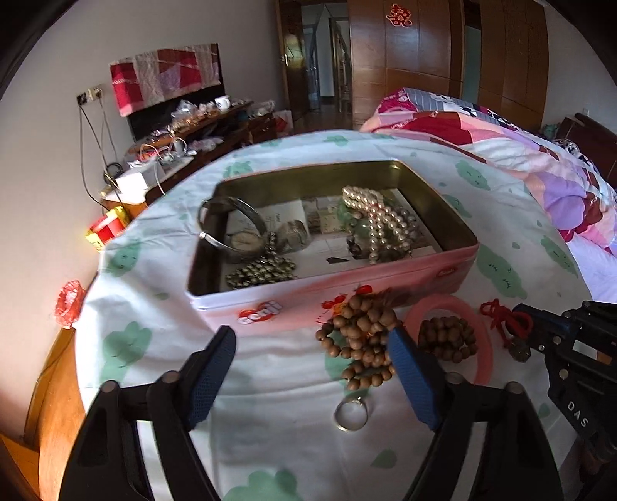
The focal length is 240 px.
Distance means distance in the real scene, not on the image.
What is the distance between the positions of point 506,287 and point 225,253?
0.251 metres

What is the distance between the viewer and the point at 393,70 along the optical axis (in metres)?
1.970

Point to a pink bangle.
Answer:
(484, 347)

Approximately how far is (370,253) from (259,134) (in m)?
1.839

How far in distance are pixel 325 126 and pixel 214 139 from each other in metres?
2.001

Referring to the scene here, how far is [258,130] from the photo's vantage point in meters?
1.605

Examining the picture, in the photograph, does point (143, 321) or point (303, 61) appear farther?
point (303, 61)

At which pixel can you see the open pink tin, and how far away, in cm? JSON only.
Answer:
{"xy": [386, 281], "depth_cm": 13.6}

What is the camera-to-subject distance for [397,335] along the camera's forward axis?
10.5 centimetres

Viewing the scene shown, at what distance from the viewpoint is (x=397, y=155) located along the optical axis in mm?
338

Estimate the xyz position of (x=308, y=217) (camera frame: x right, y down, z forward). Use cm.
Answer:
(-0.3, -4.8, 23.8)

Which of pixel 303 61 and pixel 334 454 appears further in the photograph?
pixel 303 61

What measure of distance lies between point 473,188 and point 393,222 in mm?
200

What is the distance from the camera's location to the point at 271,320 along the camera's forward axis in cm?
14.3

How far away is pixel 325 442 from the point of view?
102 mm

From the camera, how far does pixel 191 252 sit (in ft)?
0.700

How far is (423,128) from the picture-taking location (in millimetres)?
651

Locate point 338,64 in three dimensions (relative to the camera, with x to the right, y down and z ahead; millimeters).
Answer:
(512, -3760, 3228)

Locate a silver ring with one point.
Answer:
[351,416]
